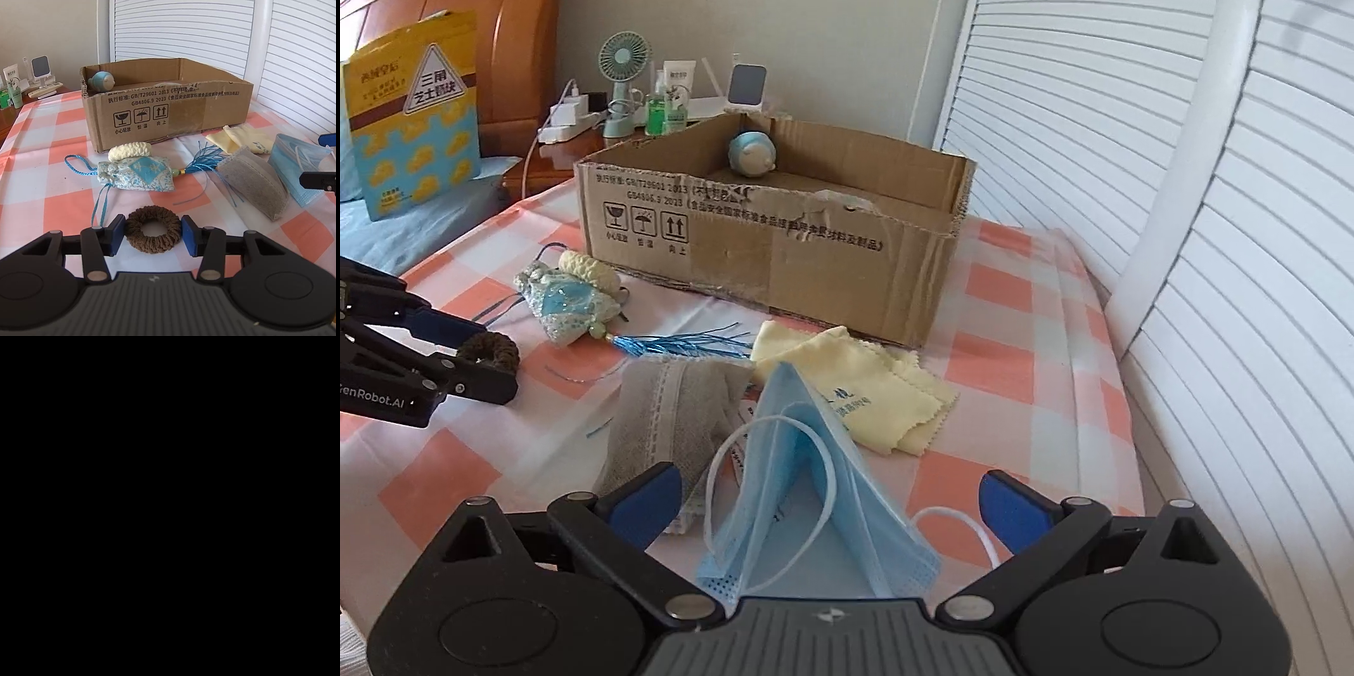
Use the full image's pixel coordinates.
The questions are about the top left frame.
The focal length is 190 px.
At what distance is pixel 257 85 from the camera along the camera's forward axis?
0.46 metres

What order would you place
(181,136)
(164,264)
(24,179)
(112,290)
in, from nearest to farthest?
(112,290) < (164,264) < (24,179) < (181,136)

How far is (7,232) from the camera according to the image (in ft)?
0.44

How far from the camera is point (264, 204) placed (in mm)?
181

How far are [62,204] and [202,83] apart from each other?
218 mm

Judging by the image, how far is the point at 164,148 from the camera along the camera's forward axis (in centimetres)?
25.4

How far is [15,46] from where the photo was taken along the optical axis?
1.683 ft

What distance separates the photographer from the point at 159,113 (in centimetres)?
23.1

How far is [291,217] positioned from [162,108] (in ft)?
0.65

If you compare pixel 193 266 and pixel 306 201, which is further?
pixel 306 201

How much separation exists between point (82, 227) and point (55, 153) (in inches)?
5.10

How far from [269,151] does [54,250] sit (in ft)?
0.93

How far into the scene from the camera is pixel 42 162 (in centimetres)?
21.3

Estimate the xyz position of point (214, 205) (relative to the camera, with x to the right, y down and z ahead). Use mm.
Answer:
(46, 37, 186)

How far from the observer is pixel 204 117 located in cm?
26.8

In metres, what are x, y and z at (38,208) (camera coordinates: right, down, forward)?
(-0.132, 0.041, 0.163)

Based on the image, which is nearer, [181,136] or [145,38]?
[181,136]
